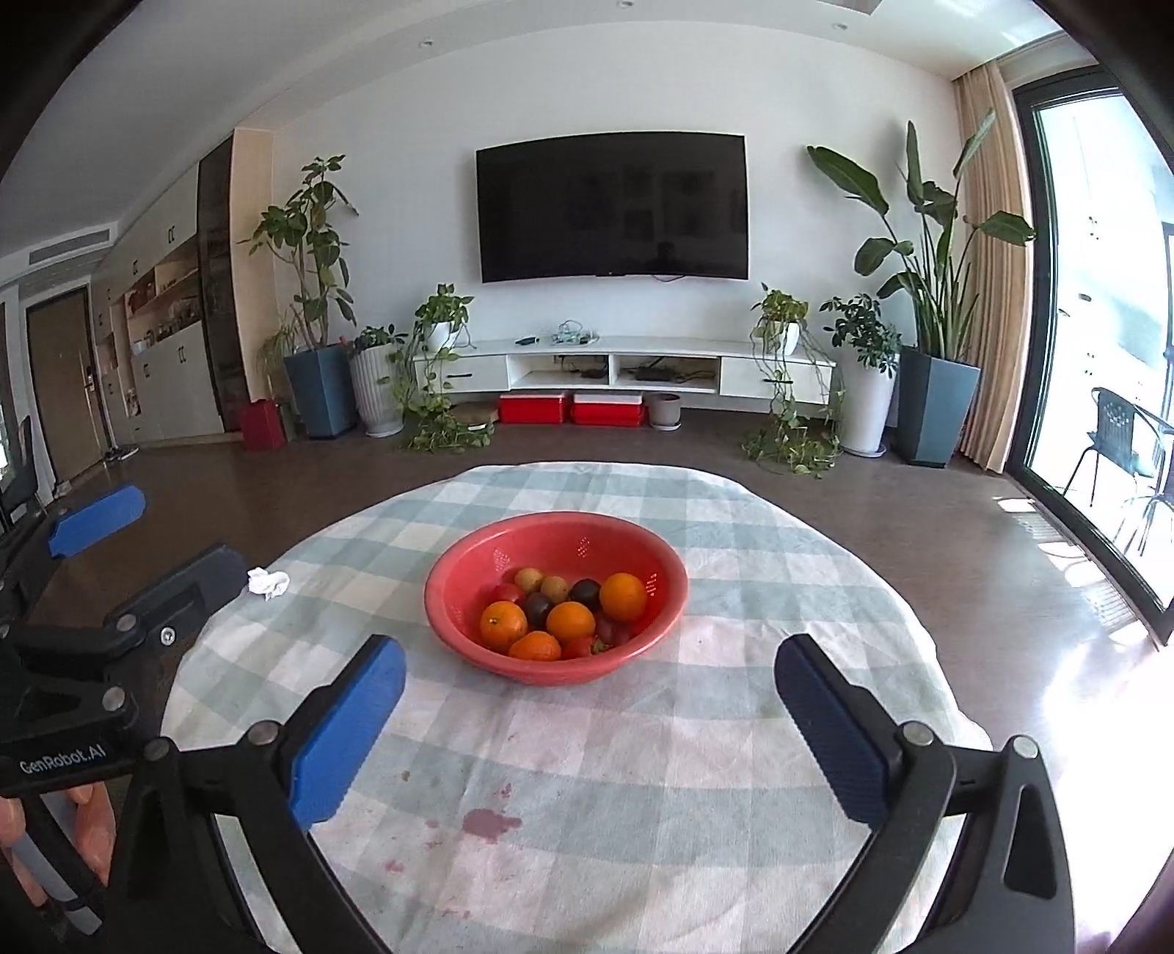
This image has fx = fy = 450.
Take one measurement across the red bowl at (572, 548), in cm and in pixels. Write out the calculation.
Actual size ≈ 18.6 cm
Edges: (425, 599), (686, 599)
Size in pixels = 686 - 425 = 261 px
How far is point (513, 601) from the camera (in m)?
0.361
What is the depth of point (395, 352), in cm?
207.4
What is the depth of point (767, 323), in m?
1.720
